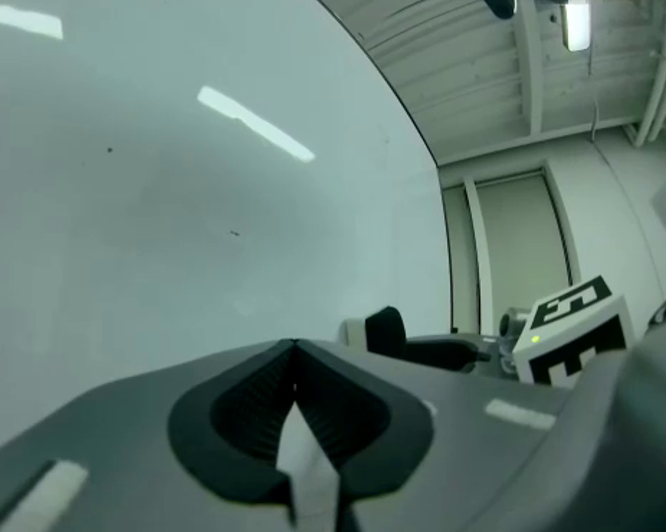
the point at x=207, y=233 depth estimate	10 cm
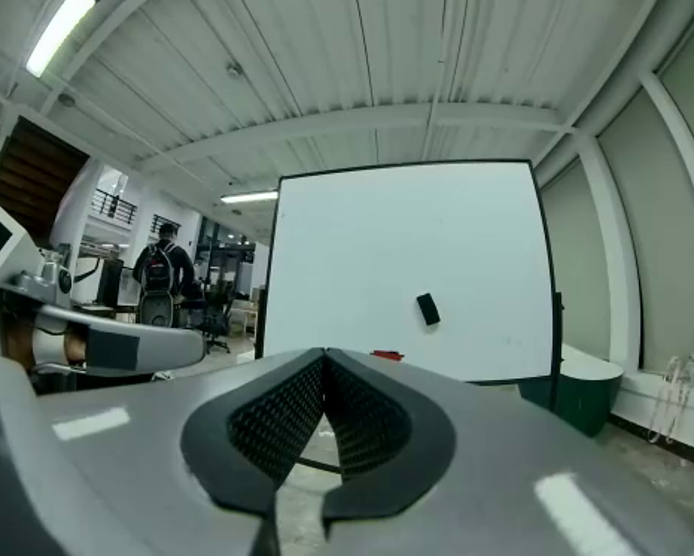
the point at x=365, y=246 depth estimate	79 cm
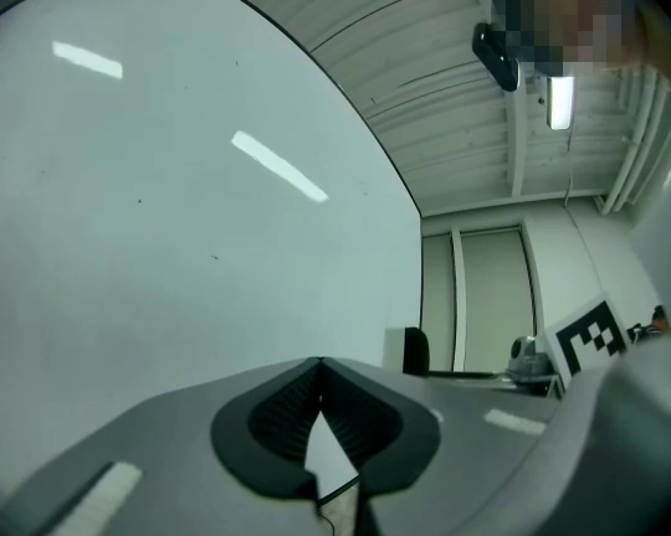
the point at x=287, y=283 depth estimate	20 cm
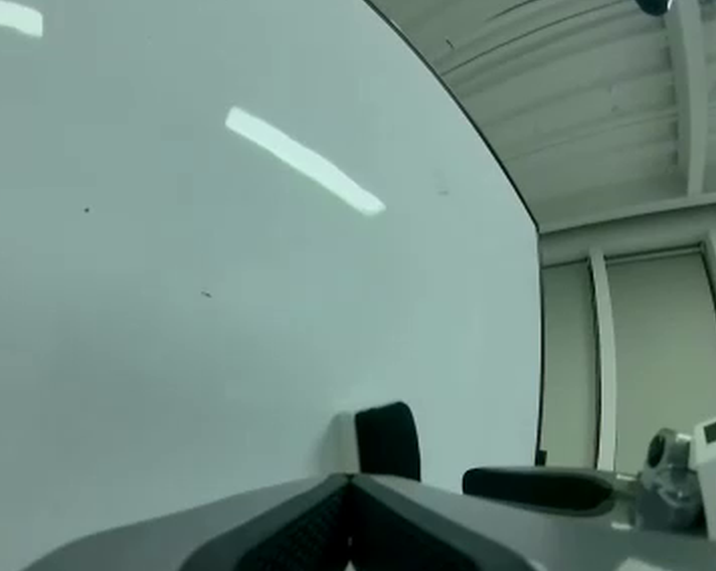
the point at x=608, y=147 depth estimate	132 cm
